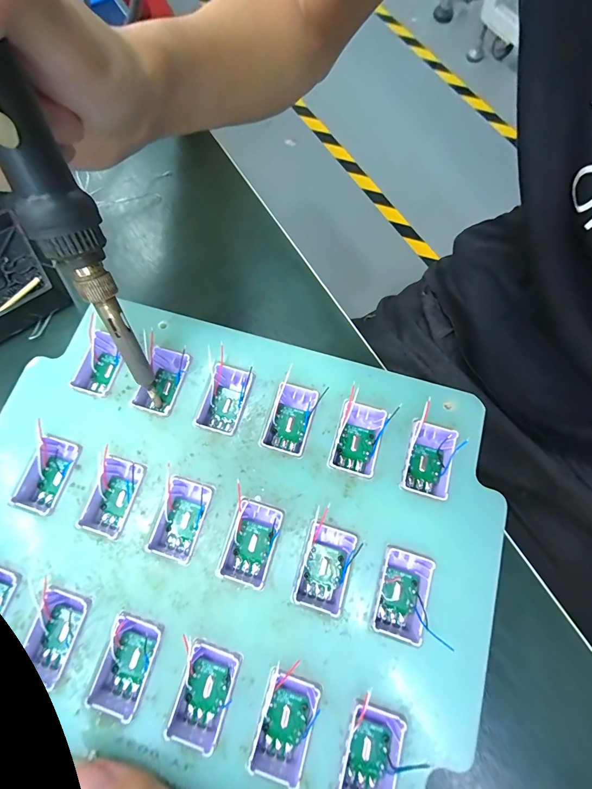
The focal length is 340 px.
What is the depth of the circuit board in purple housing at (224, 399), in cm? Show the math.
Opposite edges: (235, 367), (214, 430)
Physical span ≈ 3.2 cm
Span in the image = √((235 - 214)² + (430 - 367)²) = 66 px
Depth = focal length × physical span / span in the image = 340 × 3.2 / 66 = 16.5 cm
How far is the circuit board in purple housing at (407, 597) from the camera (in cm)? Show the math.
Opposite edges: (412, 552), (396, 638)
Physical span ≈ 3.6 cm
Span in the image = √((412 - 396)² + (638 - 552)²) = 87 px
Depth = focal length × physical span / span in the image = 340 × 3.6 / 87 = 14.1 cm
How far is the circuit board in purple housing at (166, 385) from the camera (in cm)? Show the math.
Opposite edges: (173, 350), (149, 412)
Physical span ≈ 3.3 cm
Span in the image = √((173 - 149)² + (412 - 350)²) = 66 px
Depth = focal length × physical span / span in the image = 340 × 3.3 / 66 = 17.0 cm
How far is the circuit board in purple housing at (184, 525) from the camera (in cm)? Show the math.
Opposite edges: (191, 480), (167, 557)
Physical span ≈ 3.5 cm
Span in the image = √((191 - 167)² + (557 - 480)²) = 81 px
Depth = focal length × physical span / span in the image = 340 × 3.5 / 81 = 14.7 cm
